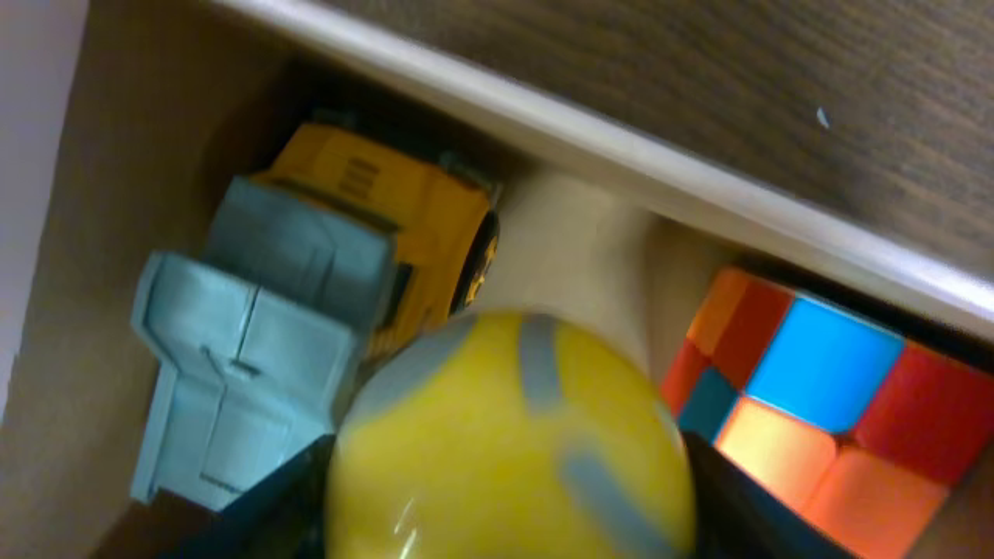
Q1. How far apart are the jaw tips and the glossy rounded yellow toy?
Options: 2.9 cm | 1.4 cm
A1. 2.9 cm

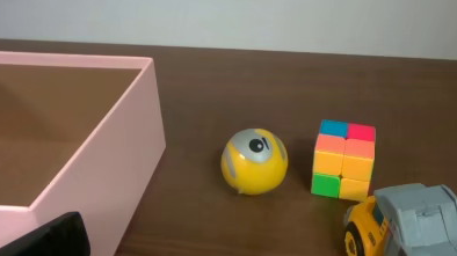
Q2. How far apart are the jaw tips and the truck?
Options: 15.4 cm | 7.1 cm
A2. 15.4 cm

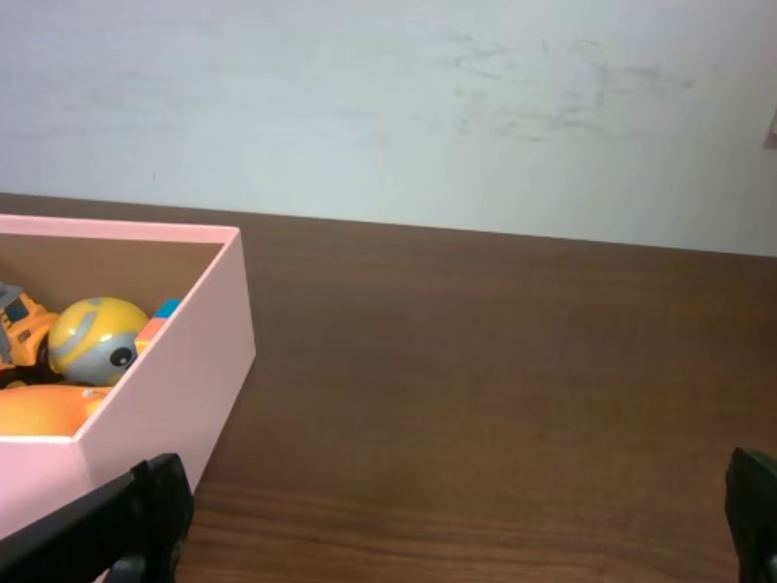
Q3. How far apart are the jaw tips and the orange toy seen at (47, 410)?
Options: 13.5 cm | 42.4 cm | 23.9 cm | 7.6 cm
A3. 23.9 cm

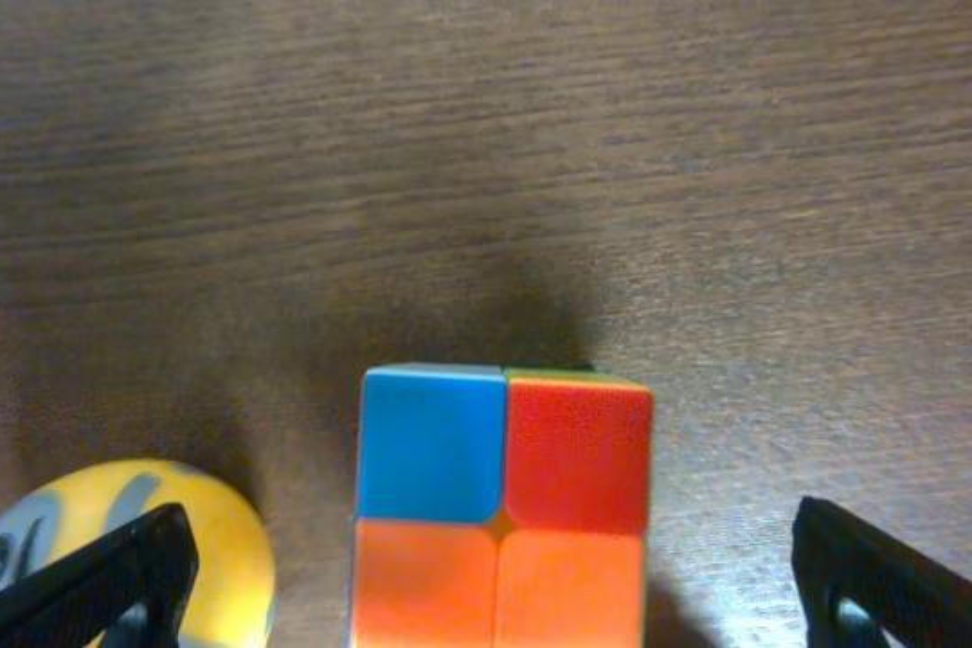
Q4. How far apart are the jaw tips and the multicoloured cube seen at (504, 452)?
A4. 1.4 cm

